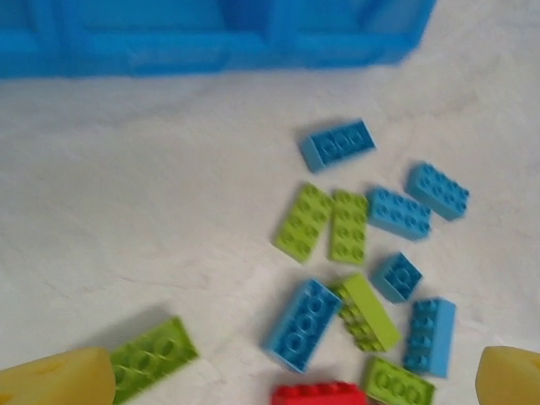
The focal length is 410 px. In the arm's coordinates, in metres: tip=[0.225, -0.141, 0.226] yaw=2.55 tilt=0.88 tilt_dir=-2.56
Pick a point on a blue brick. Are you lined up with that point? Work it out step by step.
Blue brick: pixel (295, 337)
Where the gripper would land if it went straight down: (165, 363)
Error right in the picture: about 0.093 m
Error up in the picture: about 0.016 m
Picture right, in the arm's axes = (cos(yaw), sin(yaw)) = (cos(2.55), sin(2.55)) = (-0.830, 0.558)
Picture up, in the arm's axes = (-sin(yaw), cos(yaw)) = (-0.558, -0.830)
Move = error right * picture right + error up * picture up = 0.093 * (-0.830, 0.558) + 0.016 * (-0.558, -0.830) = (-0.086, 0.039) m
Goal = tip + move = (0.225, -0.141) + (-0.086, 0.039) = (0.139, -0.102) m
Distance to move = sqrt((-0.086)^2 + 0.039^2) = 0.094 m
Lined up (within 0.02 m)? 0.094 >= 0.02, so no
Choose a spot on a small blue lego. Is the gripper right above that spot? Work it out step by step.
Small blue lego: pixel (440, 193)
Where the gripper would land if it went straight down: (165, 363)
Error right in the picture: about 0.244 m
Error up in the picture: about 0.152 m
Picture right, in the arm's axes = (cos(yaw), sin(yaw)) = (cos(2.55), sin(2.55)) = (-0.830, 0.558)
Picture up, in the arm's axes = (-sin(yaw), cos(yaw)) = (-0.558, -0.830)
Move = error right * picture right + error up * picture up = 0.244 * (-0.830, 0.558) + 0.152 * (-0.558, -0.830) = (-0.287, 0.010) m
Goal = tip + move = (0.225, -0.141) + (-0.287, 0.010) = (-0.062, -0.131) m
Distance to move = sqrt((-0.287)^2 + 0.010^2) = 0.287 m
Lined up (within 0.02 m)? 0.287 >= 0.02, so no
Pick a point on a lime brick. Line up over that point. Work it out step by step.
Lime brick: pixel (310, 213)
Where the gripper would land if it went straight down: (165, 363)
Error right in the picture: about 0.109 m
Error up in the picture: about 0.118 m
Picture right, in the arm's axes = (cos(yaw), sin(yaw)) = (cos(2.55), sin(2.55)) = (-0.830, 0.558)
Picture up, in the arm's axes = (-sin(yaw), cos(yaw)) = (-0.558, -0.830)
Move = error right * picture right + error up * picture up = 0.109 * (-0.830, 0.558) + 0.118 * (-0.558, -0.830) = (-0.156, -0.037) m
Goal = tip + move = (0.225, -0.141) + (-0.156, -0.037) = (0.069, -0.178) m
Distance to move = sqrt((-0.156)^2 + (-0.037)^2) = 0.160 m
Already lined up (within 0.02 m)? 0.160 >= 0.02, so no
